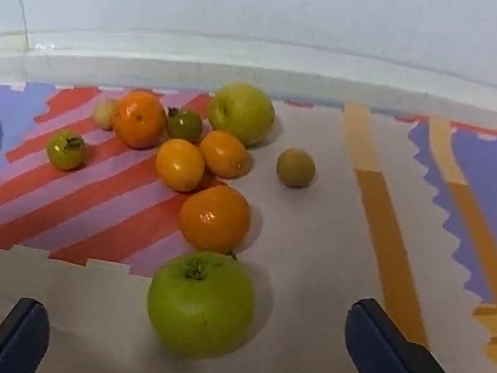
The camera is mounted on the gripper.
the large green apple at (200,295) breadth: 1.8 inches
